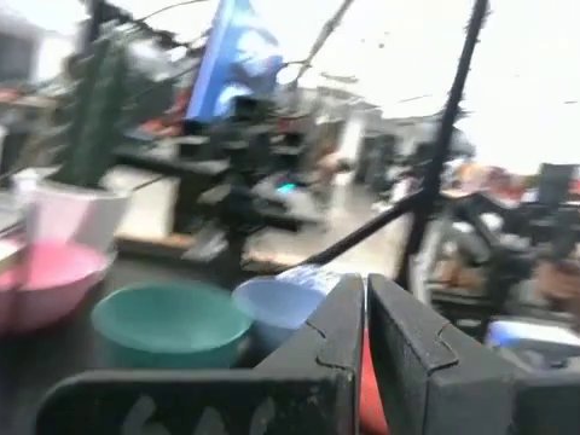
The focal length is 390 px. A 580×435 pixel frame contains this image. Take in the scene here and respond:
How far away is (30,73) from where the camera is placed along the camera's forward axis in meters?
3.856

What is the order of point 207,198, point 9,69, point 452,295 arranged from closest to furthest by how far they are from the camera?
1. point 452,295
2. point 207,198
3. point 9,69

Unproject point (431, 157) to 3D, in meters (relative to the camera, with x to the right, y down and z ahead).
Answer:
(0.284, -0.119, 0.758)

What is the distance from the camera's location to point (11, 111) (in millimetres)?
3891

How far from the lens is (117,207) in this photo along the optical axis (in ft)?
1.963

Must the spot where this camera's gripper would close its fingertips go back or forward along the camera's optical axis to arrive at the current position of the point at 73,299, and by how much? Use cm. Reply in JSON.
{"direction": "forward", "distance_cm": 35.9}

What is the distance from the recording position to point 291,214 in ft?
3.818

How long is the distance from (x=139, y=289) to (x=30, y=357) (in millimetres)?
116

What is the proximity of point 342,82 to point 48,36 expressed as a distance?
284.8 cm

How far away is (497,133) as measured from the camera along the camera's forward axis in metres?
3.855

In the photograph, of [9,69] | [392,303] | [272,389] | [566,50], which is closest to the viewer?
[272,389]

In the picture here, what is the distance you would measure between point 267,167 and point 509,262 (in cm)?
59.3

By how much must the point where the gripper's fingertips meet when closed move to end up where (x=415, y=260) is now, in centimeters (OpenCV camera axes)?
(24.0, 6.9, 68.5)

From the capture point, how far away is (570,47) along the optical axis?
333.2 cm

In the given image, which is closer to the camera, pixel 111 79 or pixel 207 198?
pixel 111 79

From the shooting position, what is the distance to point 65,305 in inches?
18.24

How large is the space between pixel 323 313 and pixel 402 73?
15.370ft

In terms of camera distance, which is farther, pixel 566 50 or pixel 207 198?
pixel 566 50

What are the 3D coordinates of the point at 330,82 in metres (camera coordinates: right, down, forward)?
(0.464, -1.514, 4.388)

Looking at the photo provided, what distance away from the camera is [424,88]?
4308mm

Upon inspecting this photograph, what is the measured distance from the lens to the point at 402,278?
2.657ft

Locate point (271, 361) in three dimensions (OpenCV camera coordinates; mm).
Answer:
(-3, 22, 60)

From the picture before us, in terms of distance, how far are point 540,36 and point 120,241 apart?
4149mm

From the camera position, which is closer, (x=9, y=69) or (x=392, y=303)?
(x=392, y=303)

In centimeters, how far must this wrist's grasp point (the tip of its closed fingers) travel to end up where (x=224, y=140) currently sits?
49.3

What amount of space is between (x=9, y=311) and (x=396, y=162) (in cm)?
448.6

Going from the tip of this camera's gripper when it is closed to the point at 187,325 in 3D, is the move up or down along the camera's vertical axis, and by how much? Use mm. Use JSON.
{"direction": "down", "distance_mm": 111}
